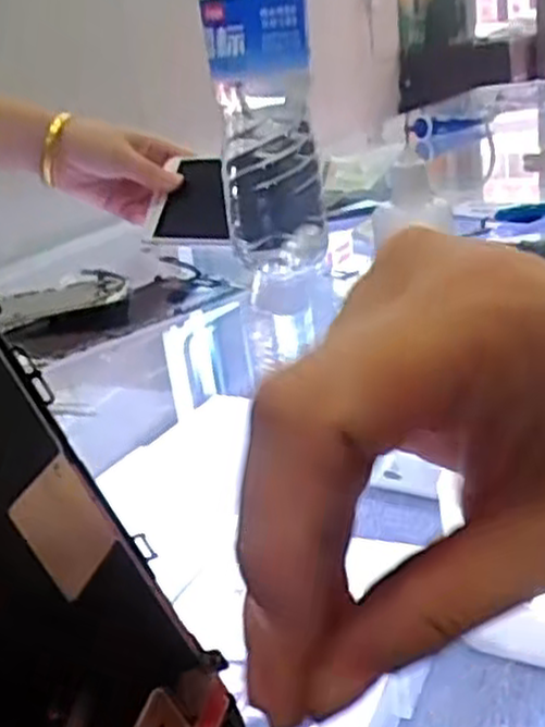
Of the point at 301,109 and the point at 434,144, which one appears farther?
the point at 434,144

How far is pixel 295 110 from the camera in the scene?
51.3cm

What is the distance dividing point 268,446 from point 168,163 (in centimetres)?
58.2

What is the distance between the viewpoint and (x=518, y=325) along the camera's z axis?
13.0 centimetres

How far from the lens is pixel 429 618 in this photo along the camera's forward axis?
14.4cm

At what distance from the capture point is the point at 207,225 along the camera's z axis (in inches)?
24.40

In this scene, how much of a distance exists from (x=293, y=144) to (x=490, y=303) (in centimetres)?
41.5

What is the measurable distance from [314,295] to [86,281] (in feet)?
0.485

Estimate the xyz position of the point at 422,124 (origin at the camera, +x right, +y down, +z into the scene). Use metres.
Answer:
(0.182, -0.288, 1.031)

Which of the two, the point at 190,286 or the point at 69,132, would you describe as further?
the point at 69,132

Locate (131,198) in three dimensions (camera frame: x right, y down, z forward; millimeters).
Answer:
(-112, -130, 682)

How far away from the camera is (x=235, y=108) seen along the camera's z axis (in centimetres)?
50.0

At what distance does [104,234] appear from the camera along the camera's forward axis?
26.67 inches

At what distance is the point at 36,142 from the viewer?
67.0cm

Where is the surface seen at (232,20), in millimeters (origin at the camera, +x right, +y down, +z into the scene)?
(-22, -187, 471)

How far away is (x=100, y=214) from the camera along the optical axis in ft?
2.275

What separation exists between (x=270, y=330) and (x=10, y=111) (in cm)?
28.4

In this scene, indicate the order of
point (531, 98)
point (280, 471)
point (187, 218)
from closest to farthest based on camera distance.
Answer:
point (280, 471) → point (187, 218) → point (531, 98)

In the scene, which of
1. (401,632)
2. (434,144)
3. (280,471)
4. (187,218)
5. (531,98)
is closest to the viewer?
(280,471)

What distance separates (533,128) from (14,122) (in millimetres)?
1184

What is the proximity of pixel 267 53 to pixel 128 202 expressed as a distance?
23.5 centimetres

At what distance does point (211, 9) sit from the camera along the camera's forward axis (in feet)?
1.578

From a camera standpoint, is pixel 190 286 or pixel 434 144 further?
pixel 434 144
